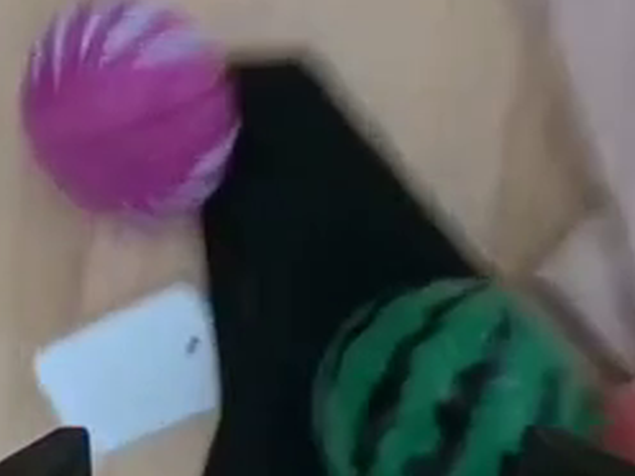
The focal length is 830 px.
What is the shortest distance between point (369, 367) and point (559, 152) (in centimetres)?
9.3

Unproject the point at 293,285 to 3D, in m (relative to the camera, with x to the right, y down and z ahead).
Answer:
(-0.007, 0.013, 0.229)

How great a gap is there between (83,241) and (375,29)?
0.330 ft

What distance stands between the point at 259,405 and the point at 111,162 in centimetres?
7.9

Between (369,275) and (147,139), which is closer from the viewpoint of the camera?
(147,139)

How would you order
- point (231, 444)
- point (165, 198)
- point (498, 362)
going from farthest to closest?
point (231, 444)
point (165, 198)
point (498, 362)

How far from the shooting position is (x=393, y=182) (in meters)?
0.233

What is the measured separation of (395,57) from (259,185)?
0.052 meters

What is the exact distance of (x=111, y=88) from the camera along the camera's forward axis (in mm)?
189

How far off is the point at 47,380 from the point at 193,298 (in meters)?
0.048

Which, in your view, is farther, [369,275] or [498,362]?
[369,275]

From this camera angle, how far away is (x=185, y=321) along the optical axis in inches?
8.98

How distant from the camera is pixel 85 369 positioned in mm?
227

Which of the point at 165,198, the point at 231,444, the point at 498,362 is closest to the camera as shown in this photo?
the point at 498,362

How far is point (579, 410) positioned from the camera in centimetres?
18.9

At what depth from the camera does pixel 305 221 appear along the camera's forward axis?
23.1 cm

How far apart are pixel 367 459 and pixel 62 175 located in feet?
0.324

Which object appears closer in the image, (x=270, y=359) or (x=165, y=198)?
(x=165, y=198)

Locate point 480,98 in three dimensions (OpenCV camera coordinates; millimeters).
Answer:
(44, -38, 239)

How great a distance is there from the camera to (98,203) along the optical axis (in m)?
0.203

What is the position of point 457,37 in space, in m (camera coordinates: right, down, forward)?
(0.038, -0.055, 0.241)

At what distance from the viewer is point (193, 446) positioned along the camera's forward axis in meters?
0.228

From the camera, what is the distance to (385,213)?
232mm
